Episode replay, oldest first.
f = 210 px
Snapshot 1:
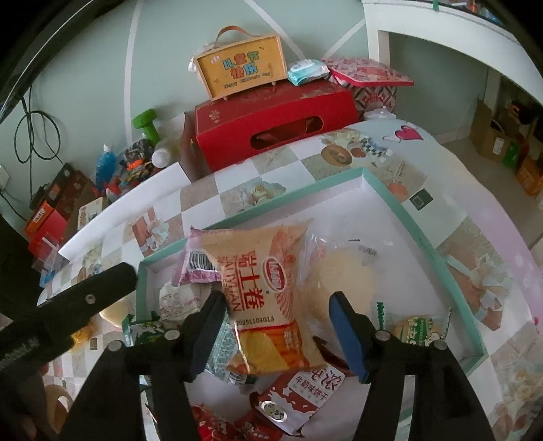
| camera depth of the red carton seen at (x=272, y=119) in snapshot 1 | 34.3cm. |
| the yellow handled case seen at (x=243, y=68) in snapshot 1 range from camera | 35.9cm. |
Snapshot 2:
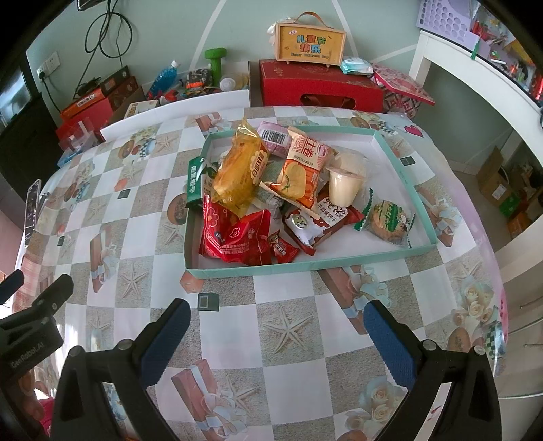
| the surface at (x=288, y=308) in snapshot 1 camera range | 11.3cm. |
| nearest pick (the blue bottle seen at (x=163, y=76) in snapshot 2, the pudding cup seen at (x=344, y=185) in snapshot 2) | The pudding cup. |
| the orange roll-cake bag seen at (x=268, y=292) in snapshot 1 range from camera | 11.4cm. |
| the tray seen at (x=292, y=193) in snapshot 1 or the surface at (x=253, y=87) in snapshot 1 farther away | The surface at (x=253, y=87) in snapshot 1. |
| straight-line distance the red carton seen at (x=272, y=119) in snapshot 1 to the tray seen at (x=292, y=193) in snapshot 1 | 21.8cm. |
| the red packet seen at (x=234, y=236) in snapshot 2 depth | 18.7cm. |
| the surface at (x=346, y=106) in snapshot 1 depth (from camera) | 35.1cm. |
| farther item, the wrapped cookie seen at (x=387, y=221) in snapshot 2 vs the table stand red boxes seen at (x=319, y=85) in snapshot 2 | The table stand red boxes. |
